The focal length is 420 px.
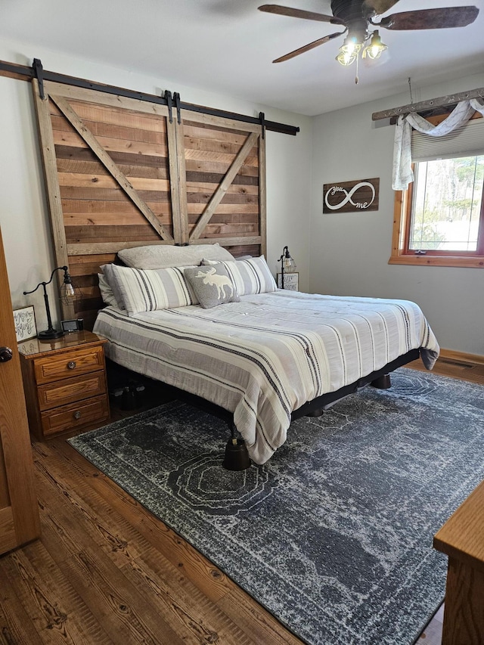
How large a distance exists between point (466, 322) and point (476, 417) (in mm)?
1460

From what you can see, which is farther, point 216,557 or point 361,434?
point 361,434

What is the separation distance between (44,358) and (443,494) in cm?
241

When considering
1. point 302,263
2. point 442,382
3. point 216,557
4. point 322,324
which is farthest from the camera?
point 302,263

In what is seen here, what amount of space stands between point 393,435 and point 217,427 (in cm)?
115

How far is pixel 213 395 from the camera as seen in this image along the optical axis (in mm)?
2303

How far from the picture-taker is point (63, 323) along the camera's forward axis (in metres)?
3.15

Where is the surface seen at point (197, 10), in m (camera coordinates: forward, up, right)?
(2.53, 1.88, -0.27)

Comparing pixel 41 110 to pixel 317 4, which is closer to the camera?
pixel 317 4

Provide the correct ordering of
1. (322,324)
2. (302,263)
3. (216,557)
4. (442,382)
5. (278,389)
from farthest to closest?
(302,263), (442,382), (322,324), (278,389), (216,557)

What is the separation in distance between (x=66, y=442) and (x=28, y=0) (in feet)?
8.59

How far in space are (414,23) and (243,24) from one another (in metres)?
1.07

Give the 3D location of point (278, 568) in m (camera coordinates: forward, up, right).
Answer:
(1.66, -0.97, 0.14)

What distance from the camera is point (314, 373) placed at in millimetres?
2383

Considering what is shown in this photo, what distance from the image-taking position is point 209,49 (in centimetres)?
309

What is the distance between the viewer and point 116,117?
3.51 m

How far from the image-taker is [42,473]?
2352 millimetres

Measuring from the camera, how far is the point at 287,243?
16.8ft

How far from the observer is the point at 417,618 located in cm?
143

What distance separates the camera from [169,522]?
1.93 meters

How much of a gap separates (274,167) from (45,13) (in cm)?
276

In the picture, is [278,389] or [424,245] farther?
[424,245]

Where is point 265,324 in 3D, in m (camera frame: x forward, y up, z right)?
(2.71, -0.01, 0.15)
